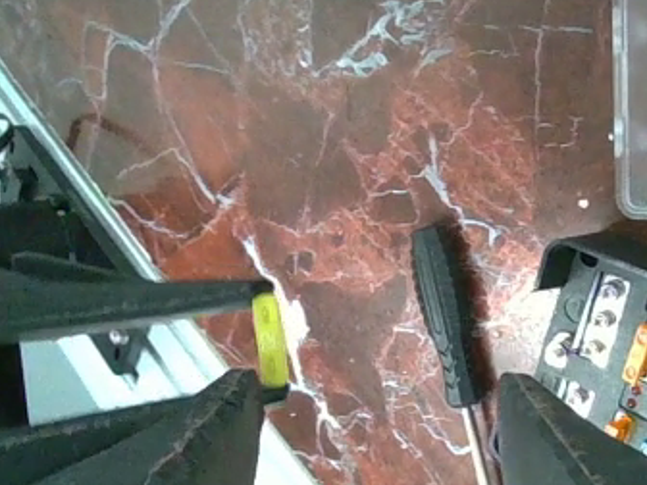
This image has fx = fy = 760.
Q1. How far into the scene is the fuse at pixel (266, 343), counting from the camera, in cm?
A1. 15.9 cm

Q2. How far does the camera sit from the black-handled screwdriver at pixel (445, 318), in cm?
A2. 29.4 cm

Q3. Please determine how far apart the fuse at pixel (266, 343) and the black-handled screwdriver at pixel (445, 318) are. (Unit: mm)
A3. 147 mm

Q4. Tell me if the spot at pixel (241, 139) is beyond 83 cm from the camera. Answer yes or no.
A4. no

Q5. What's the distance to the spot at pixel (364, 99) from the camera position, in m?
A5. 0.331 m

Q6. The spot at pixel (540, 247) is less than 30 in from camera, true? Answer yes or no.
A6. yes

